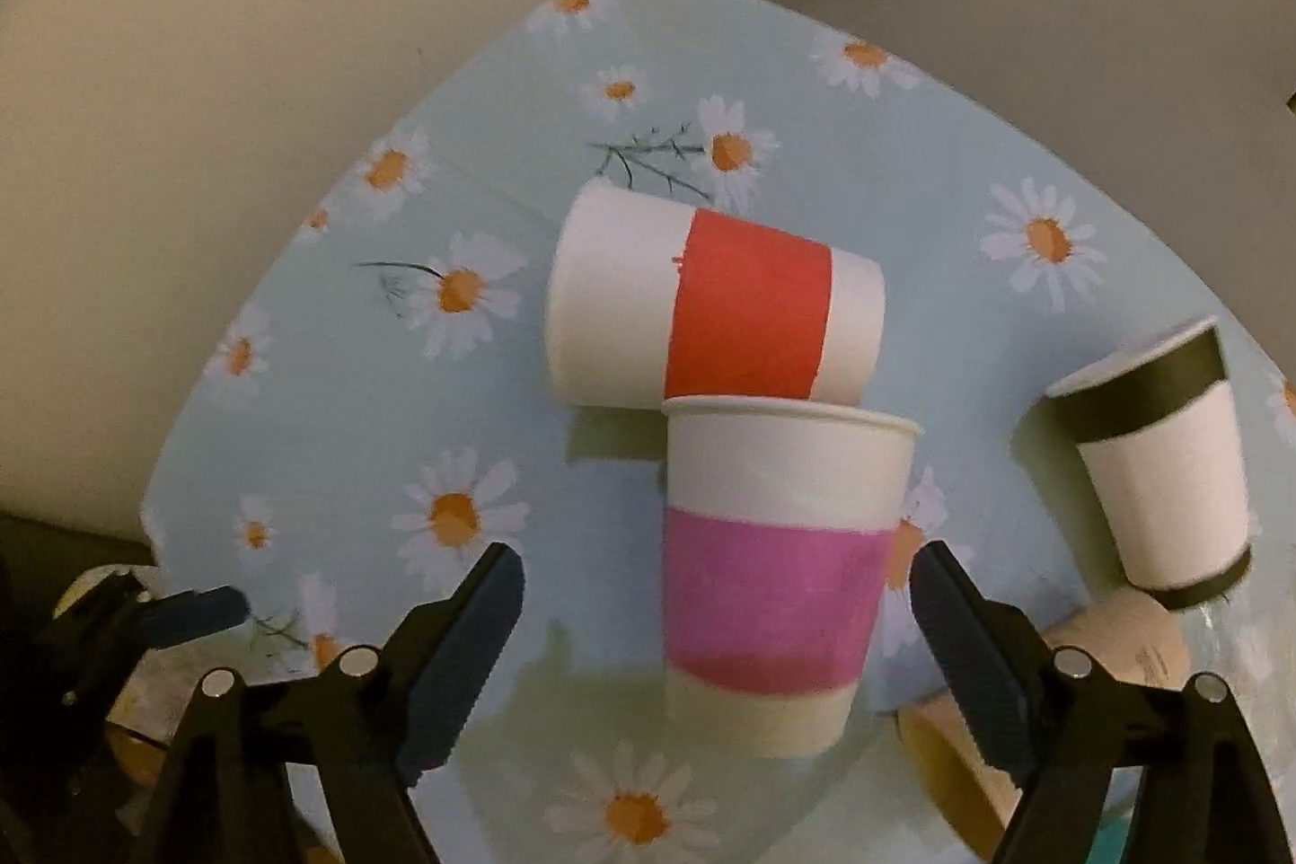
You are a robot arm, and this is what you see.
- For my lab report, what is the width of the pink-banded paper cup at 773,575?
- ~5.5 centimetres
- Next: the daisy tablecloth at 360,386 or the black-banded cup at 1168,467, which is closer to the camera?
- The black-banded cup
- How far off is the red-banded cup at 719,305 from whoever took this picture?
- ~14.1 centimetres
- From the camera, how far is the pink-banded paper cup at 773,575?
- ~12.1 centimetres
